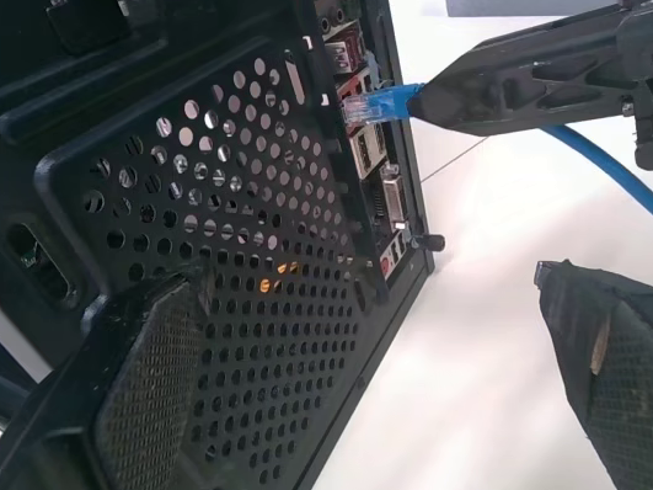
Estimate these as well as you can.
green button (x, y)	green button not visible
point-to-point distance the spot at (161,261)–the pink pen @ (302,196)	not found
